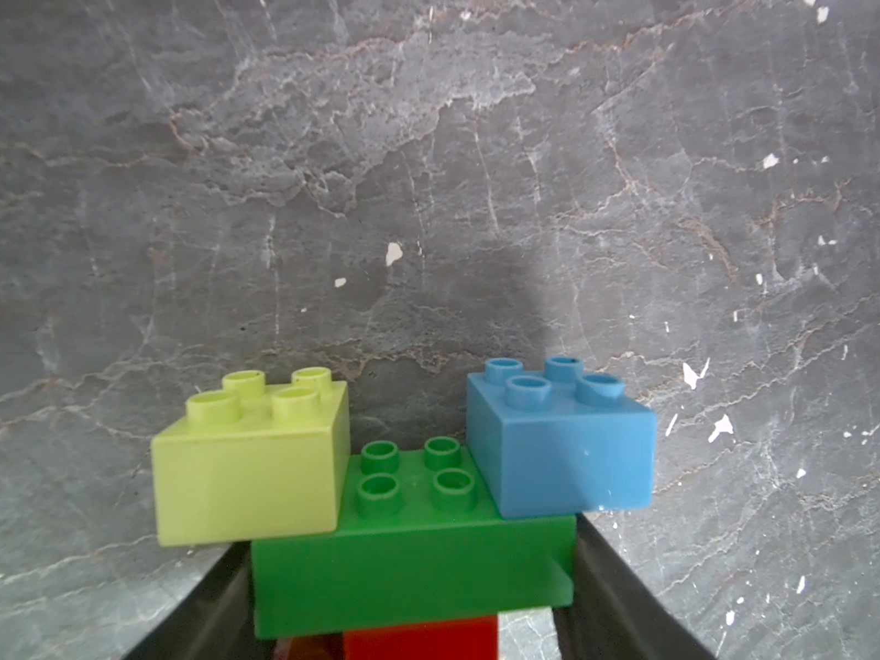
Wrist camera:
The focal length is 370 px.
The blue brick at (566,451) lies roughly 1.8 in from the fingertips.
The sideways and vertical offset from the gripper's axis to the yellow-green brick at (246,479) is 1.2 in to the left and 1.3 in up.
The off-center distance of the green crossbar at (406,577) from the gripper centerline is 0.1 in to the left.
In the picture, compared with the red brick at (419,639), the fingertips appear higher.
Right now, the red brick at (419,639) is 0.9 in from the gripper tips.
